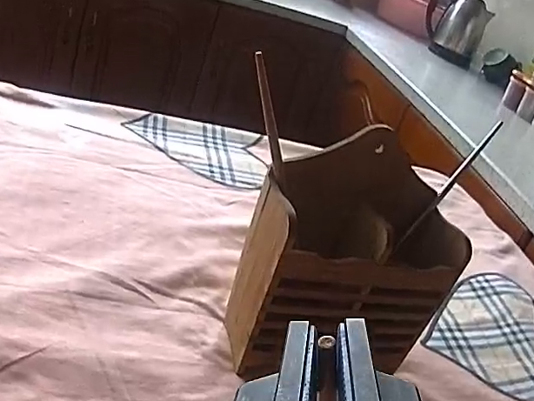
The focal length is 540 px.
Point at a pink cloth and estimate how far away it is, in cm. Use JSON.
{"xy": [92, 293], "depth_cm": 38.6}
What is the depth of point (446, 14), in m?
1.618
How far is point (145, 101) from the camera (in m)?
1.465
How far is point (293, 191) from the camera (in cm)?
37.6
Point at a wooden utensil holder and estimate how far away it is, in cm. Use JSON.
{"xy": [290, 273], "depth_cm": 34.2}
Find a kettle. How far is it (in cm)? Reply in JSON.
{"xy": [455, 37], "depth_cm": 161.2}
